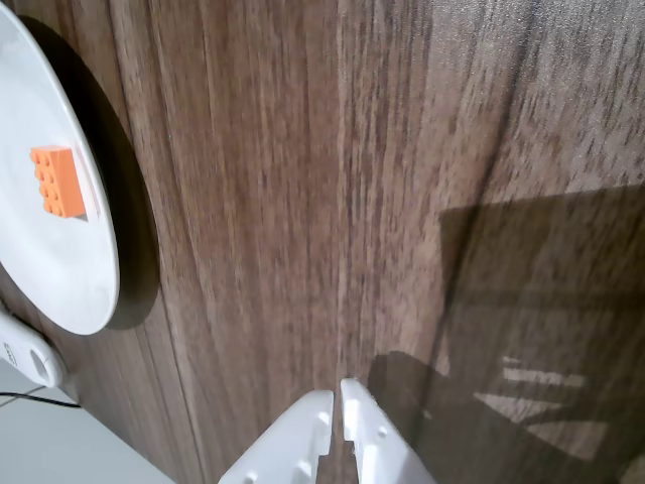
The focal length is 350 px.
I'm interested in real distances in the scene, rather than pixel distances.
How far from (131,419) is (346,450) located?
186mm

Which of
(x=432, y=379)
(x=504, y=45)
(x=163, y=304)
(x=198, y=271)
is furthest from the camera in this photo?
(x=163, y=304)

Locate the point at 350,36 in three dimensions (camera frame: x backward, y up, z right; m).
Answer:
(-0.085, 0.055, 0.013)

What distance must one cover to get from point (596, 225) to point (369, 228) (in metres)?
0.05

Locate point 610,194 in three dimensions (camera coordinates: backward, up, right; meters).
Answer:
(-0.068, 0.014, 0.062)

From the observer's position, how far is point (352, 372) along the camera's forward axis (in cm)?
12.2

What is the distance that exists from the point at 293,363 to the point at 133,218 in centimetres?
10.1

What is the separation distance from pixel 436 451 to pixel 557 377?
0.05 metres

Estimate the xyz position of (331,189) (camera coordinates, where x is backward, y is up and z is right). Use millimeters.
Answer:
(-103, 22, 11)

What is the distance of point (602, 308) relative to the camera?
0.248 feet

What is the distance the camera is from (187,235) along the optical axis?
14.7cm

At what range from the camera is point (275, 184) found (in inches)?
4.45

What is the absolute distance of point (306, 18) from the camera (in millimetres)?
90

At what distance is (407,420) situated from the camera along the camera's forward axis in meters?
0.12

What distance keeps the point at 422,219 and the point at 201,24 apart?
9.0 cm

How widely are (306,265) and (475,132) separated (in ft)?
0.20

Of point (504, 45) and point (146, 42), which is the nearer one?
point (504, 45)

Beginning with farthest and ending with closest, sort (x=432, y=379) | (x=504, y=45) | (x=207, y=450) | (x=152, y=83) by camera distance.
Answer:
(x=207, y=450) → (x=152, y=83) → (x=432, y=379) → (x=504, y=45)

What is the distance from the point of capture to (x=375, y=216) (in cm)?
9.7

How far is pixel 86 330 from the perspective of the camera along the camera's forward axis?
184 mm

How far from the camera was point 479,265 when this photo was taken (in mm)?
87

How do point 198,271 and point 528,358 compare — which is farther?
point 198,271

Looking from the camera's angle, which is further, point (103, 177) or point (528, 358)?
point (103, 177)
